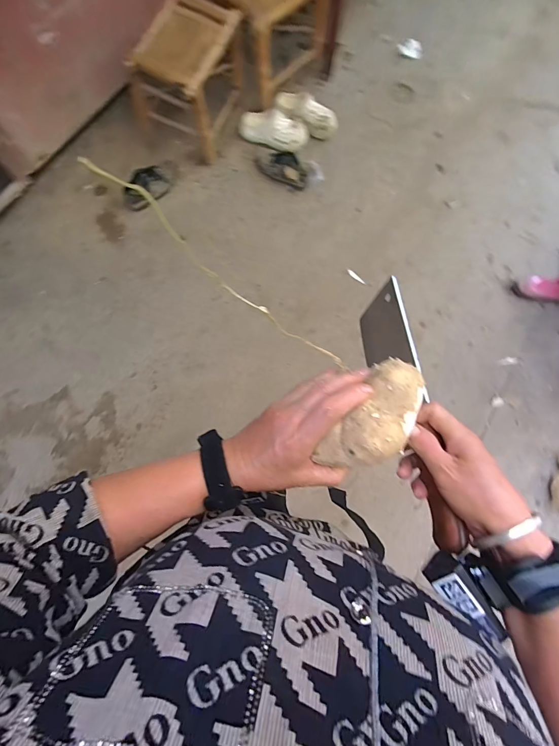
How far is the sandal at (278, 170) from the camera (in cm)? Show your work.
Edges: (255, 155), (307, 177)
Physical span ≈ 22.2 cm
Span in pixels = √((307 - 255)² + (177 - 155)²) = 56 px
Focal length ≈ 350 px
Depth = focal length · physical span / span in pixels = 350 · 22.2 / 56 = 138.8 cm
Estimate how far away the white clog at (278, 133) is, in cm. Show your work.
Edges: (240, 118), (309, 139)
Physical span ≈ 27.8 cm
Span in pixels = √((309 - 240)² + (139 - 118)²) = 72 px
Depth = focal length · physical span / span in pixels = 350 · 27.8 / 72 = 135.1 cm
